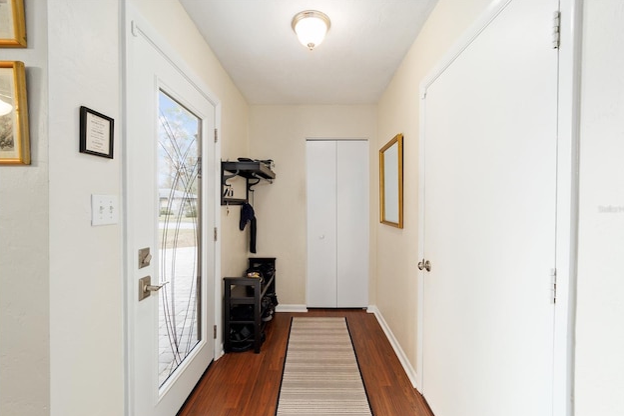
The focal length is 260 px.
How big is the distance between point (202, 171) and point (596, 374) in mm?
2208

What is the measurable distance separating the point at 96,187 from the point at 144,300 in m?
0.62

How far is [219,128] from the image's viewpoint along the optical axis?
2288 mm

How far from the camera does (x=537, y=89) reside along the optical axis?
0.86 metres

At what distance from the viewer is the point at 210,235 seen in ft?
6.96

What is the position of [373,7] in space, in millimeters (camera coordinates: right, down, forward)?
(390, -1259, 1637)

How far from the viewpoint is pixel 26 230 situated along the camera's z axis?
0.81m

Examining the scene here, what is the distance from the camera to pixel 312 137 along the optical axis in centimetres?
329

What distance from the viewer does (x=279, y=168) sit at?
3.31 m

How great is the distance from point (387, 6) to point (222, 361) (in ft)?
9.52

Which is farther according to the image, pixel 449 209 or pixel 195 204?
pixel 195 204

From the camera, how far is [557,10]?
0.78 meters

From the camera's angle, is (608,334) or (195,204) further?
(195,204)

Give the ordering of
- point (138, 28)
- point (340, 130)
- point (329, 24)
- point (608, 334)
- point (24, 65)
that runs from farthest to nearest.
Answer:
point (340, 130)
point (329, 24)
point (138, 28)
point (24, 65)
point (608, 334)

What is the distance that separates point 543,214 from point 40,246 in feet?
5.26

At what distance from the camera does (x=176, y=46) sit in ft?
5.21

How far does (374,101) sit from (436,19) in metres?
1.56

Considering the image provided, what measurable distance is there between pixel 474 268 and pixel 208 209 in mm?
1840

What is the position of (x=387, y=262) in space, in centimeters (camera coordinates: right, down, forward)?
(79, 57, 271)

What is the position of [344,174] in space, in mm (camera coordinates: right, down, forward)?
(420, -425, 3302)

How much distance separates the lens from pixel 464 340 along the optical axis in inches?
50.4

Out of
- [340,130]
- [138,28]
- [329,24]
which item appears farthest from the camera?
[340,130]

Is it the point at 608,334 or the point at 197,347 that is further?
the point at 197,347
